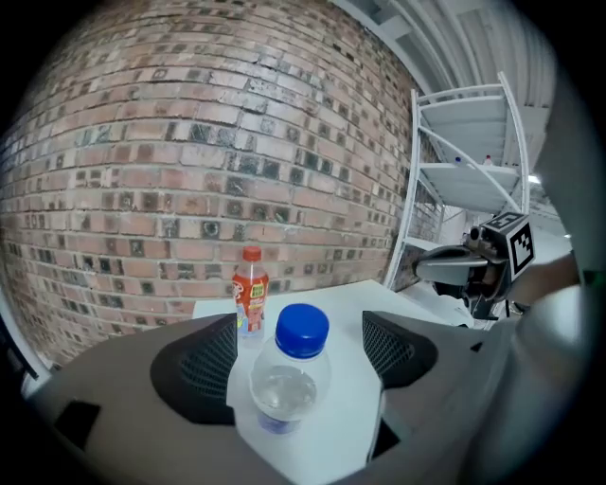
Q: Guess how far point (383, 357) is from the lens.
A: Around 0.057 m
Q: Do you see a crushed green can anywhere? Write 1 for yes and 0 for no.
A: 0
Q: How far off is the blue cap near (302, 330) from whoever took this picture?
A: Around 0.068 m
